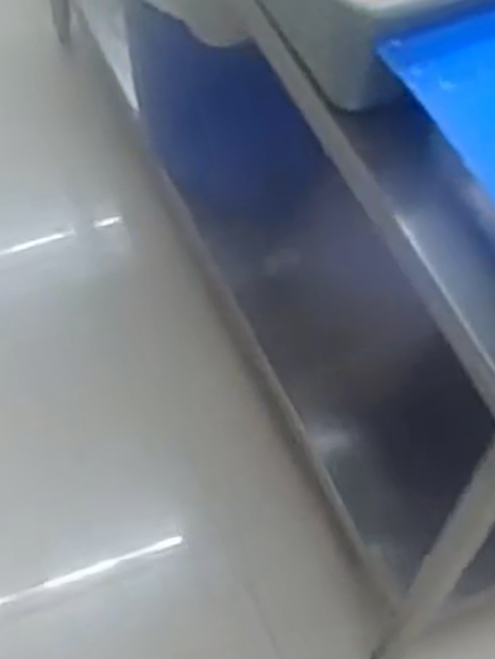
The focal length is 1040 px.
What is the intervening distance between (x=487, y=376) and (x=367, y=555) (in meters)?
0.682

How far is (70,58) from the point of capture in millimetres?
2159

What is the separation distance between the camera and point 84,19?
191.1 cm

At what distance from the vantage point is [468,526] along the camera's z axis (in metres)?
1.024

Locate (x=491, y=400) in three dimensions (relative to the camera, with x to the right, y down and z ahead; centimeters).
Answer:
(18.1, 5.4, 76.9)

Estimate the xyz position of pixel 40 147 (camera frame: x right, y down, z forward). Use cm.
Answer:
(-50.3, -43.9, 253.7)

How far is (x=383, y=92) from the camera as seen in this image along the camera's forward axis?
0.807m

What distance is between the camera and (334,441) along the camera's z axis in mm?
1435

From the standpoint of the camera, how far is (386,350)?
1347 millimetres

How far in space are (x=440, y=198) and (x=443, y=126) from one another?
2.91 inches

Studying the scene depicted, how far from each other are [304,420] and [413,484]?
19.7cm

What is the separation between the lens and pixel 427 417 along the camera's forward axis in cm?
131.1

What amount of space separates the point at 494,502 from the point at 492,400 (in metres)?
0.245

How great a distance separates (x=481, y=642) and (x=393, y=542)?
283mm

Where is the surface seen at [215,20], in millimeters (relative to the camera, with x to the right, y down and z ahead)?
(-34, -324, 1108)

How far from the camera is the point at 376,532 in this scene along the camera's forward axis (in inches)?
54.65

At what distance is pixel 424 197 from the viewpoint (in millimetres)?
827
